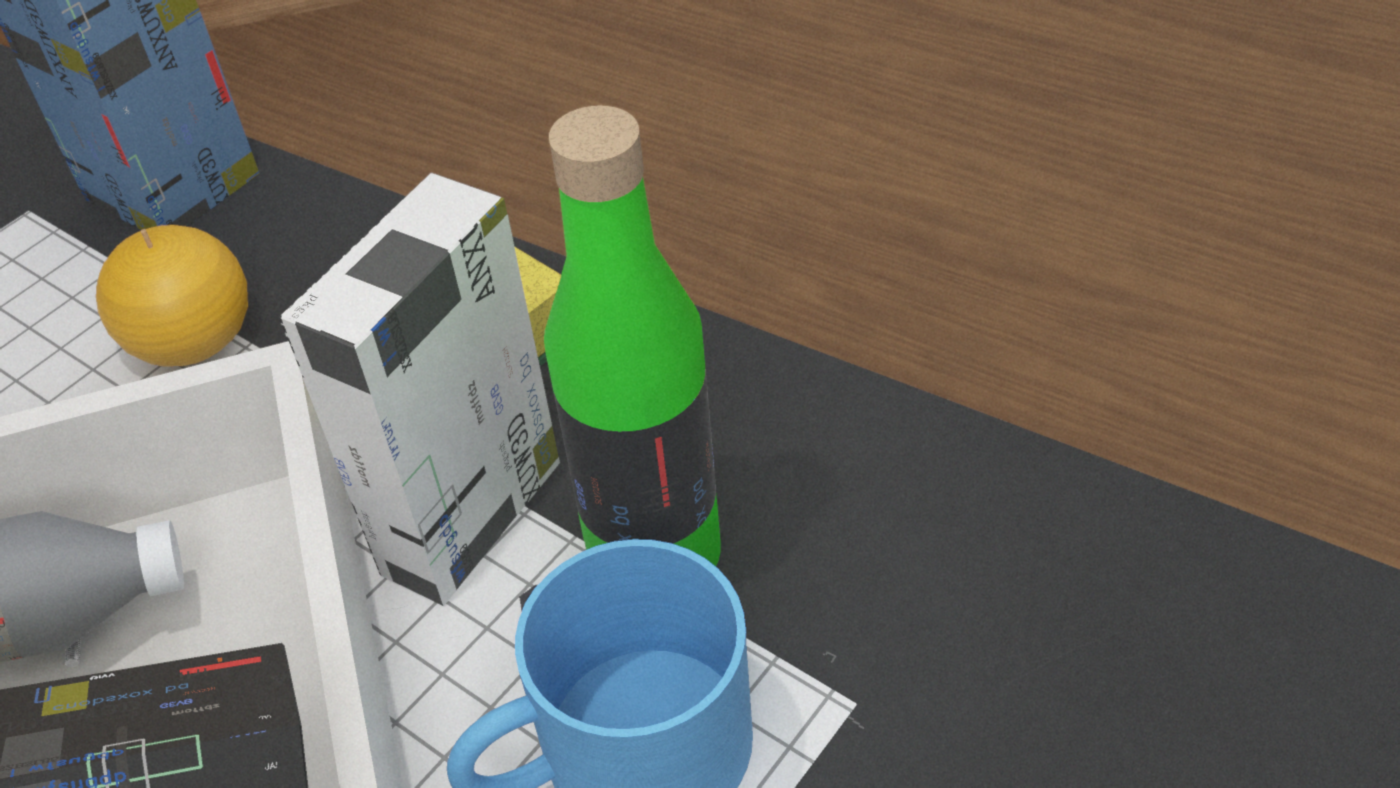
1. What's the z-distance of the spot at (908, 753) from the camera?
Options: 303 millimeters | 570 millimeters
570 millimeters
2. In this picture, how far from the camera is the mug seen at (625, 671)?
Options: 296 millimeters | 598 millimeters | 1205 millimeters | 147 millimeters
598 millimeters
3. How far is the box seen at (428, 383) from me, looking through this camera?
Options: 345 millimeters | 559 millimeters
559 millimeters
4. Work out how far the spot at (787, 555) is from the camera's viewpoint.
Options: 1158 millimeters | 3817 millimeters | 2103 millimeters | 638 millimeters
638 millimeters
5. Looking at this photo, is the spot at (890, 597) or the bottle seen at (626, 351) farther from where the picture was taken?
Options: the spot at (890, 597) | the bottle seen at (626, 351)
the spot at (890, 597)
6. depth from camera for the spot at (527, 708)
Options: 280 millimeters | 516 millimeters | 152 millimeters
516 millimeters
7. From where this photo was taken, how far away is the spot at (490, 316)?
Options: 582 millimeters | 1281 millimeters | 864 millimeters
582 millimeters
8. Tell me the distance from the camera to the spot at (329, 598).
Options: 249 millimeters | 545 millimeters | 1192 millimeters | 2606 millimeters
545 millimeters
